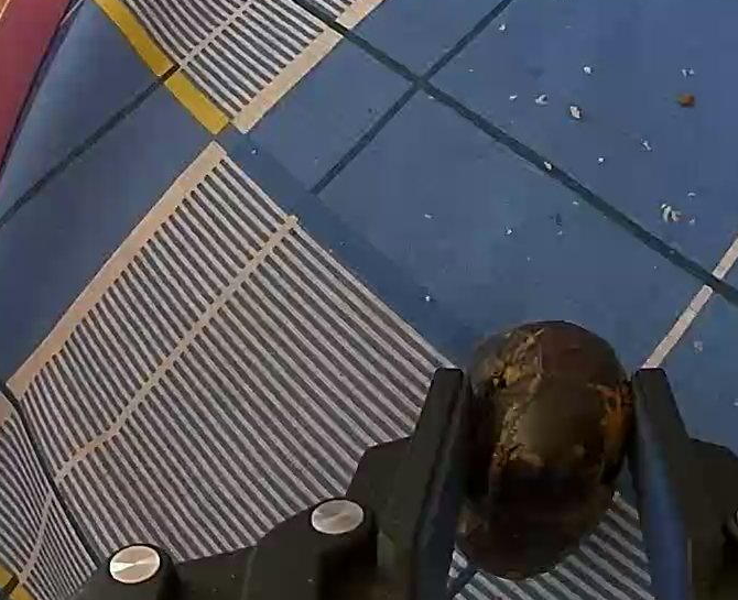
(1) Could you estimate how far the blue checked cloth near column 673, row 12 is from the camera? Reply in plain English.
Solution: The depth is 16 centimeters.
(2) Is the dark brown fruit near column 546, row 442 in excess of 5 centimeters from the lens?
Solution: yes
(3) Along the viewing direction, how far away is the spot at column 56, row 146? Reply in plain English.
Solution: Estimated at 21 centimeters.
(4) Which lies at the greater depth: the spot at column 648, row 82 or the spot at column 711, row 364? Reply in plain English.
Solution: I'd go with the spot at column 648, row 82.
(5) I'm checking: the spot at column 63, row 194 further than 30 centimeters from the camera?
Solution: no
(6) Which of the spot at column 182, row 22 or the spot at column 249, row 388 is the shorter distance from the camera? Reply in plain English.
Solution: The spot at column 249, row 388 sits closer.
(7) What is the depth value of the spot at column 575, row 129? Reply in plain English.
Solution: Depth: 16 centimeters.
